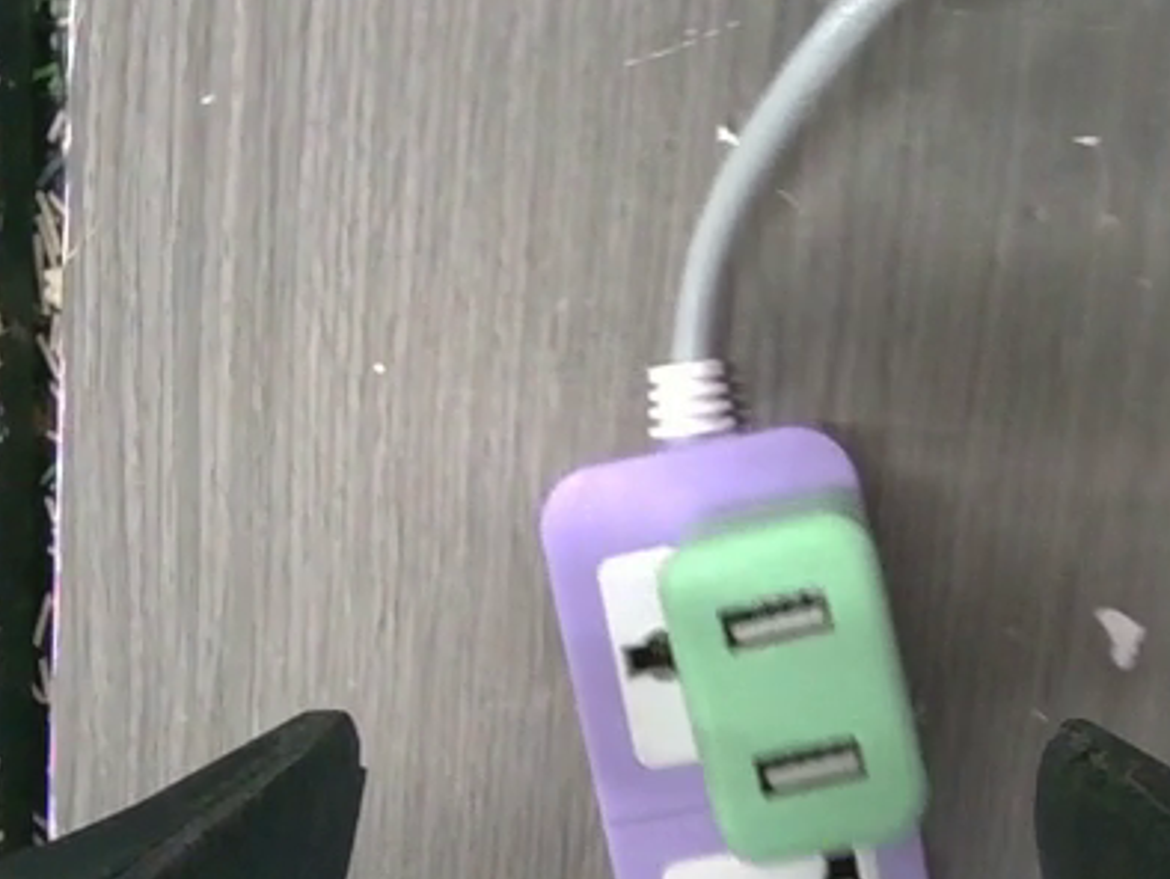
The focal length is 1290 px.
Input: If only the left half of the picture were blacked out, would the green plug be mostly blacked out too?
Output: no
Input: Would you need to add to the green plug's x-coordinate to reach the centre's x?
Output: no
